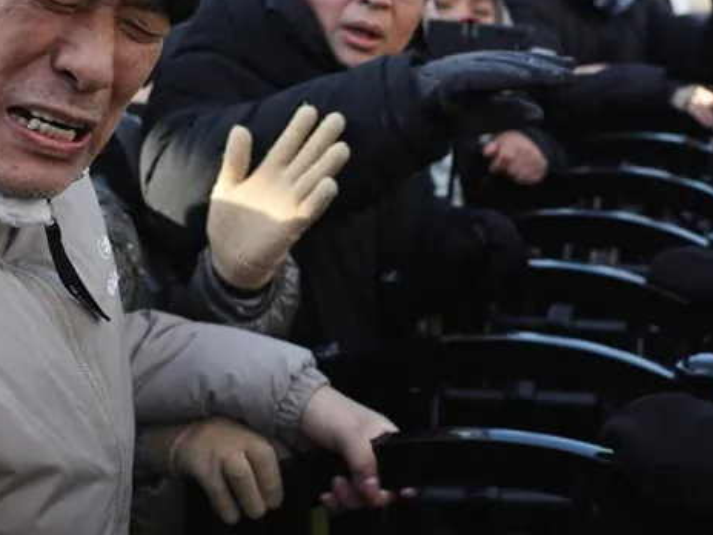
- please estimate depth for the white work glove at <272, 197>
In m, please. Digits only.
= 1.615
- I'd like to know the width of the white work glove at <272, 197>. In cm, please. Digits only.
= 10.1
